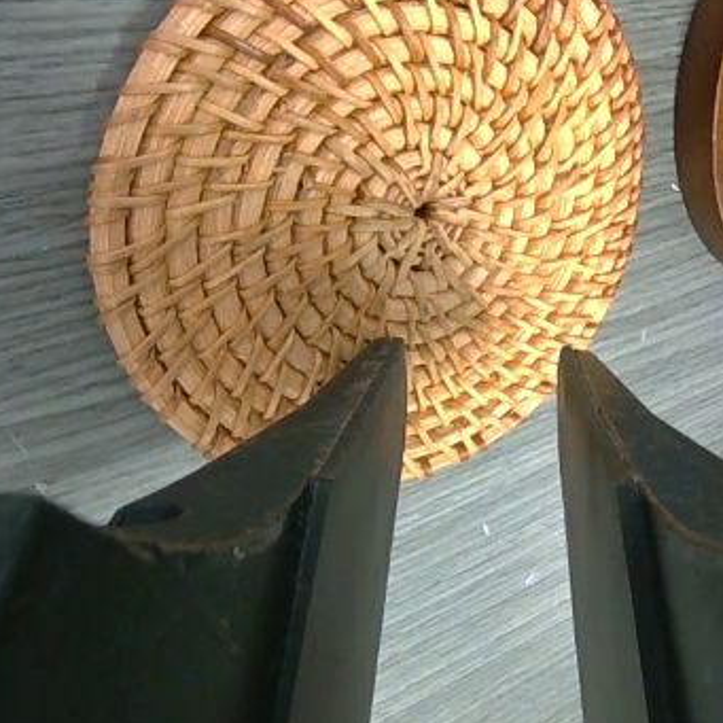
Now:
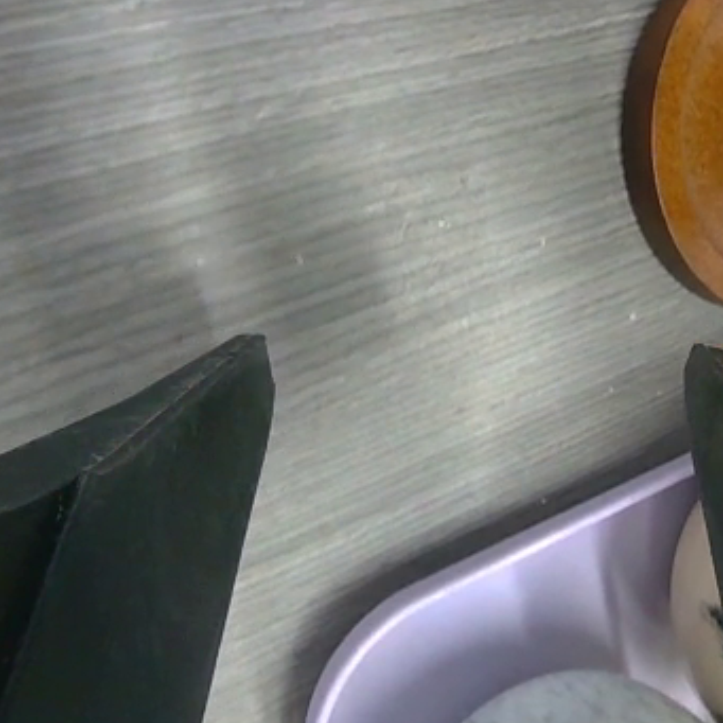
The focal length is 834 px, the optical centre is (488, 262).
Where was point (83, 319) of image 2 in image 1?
out of view
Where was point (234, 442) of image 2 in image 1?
on the gripper
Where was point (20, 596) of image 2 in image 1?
on the gripper
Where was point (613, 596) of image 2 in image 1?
out of view
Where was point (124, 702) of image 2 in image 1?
on the gripper
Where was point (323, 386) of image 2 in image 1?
out of view
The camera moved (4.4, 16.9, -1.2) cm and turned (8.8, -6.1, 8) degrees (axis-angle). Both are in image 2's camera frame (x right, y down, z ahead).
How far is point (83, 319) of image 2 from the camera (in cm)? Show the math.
In image 1: out of view, so can't triangulate
Depth: about 16.4 cm
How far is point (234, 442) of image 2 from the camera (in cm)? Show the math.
In image 1: it moves with the camera, so can't triangulate
Depth: about 12.6 cm
